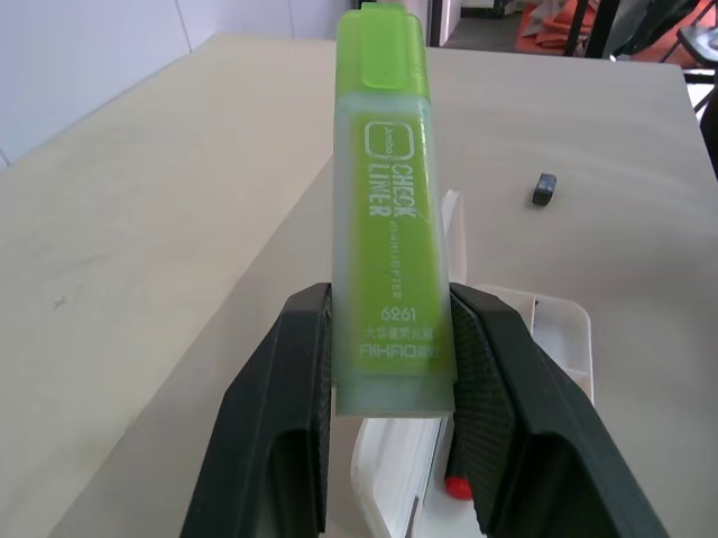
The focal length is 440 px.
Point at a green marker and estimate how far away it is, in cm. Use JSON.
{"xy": [393, 339], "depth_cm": 8.4}
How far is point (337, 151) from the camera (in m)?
0.103
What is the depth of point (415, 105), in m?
0.108
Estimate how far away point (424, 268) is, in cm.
9.0
